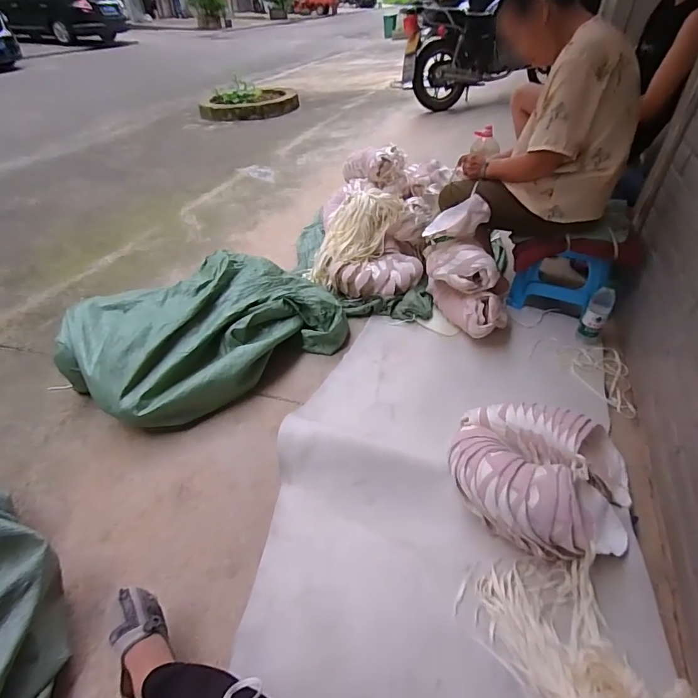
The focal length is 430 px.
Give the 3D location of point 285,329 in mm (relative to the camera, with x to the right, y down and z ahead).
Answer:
(-207, -63, 1408)

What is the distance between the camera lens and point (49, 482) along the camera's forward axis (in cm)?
108.9

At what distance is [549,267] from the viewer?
5.973ft

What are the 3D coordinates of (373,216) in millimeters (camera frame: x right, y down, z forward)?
(90, -493, 1604)

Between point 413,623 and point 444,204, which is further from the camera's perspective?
point 444,204

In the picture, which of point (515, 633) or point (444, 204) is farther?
point (444, 204)

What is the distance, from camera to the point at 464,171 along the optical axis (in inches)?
57.91

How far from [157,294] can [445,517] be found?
3.603 feet

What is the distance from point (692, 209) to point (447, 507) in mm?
1008

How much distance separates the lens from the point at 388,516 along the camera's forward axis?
0.98 meters

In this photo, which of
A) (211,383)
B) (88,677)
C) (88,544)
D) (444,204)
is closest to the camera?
(88,677)

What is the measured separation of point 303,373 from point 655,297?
1.07 metres

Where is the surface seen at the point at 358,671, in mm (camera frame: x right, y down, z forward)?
(18, 584, 777)

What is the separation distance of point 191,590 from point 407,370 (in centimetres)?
83.4

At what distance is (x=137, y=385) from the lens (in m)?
1.16

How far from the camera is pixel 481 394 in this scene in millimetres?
1268

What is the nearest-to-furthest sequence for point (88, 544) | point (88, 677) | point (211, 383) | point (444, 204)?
point (88, 677)
point (88, 544)
point (211, 383)
point (444, 204)

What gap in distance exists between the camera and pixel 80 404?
131.7 cm

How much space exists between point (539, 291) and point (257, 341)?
101.4 centimetres

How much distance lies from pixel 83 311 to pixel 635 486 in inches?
62.74

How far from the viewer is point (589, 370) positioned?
51.49 inches

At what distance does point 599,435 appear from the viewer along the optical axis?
3.383 ft

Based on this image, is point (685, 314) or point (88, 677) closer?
point (88, 677)
